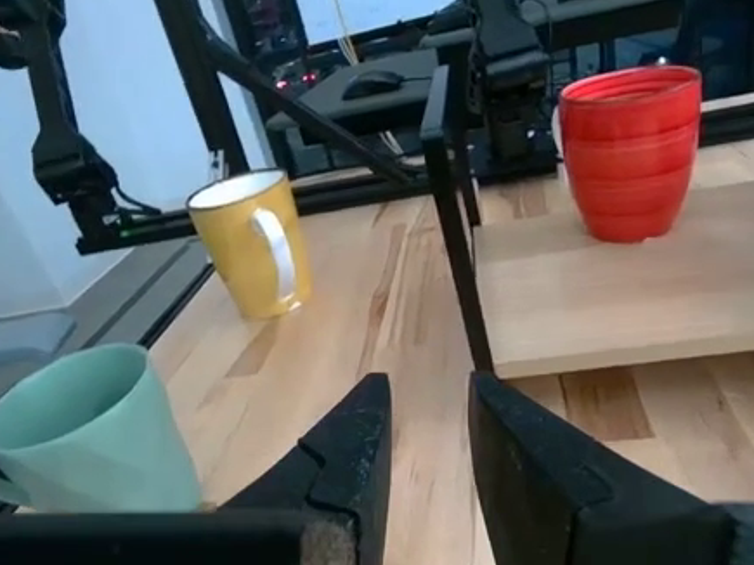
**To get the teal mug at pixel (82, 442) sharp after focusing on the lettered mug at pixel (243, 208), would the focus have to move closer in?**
Yes.

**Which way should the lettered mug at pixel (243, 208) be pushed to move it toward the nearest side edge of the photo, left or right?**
Left.

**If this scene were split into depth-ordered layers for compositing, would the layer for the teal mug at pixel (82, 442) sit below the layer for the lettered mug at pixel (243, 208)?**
No.

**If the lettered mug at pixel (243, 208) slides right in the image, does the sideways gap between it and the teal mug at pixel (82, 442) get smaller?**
No.

